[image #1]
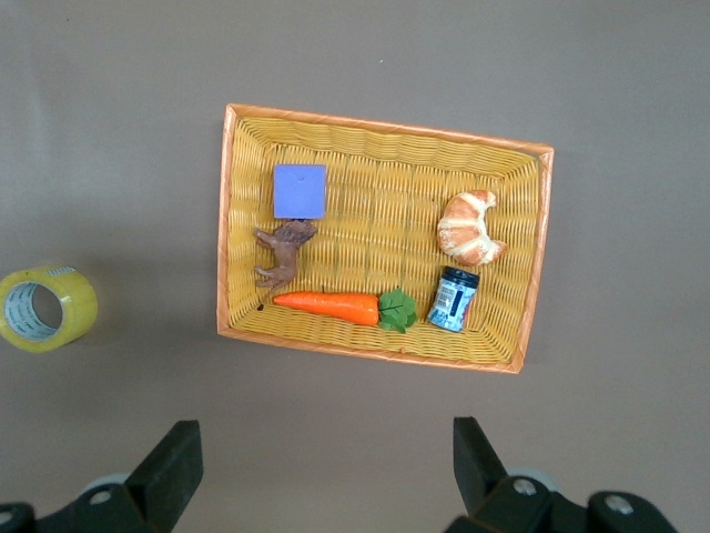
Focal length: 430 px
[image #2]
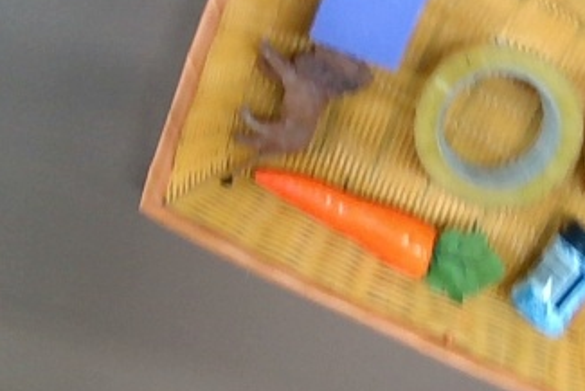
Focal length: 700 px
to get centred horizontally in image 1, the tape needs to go right.
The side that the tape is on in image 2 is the right.
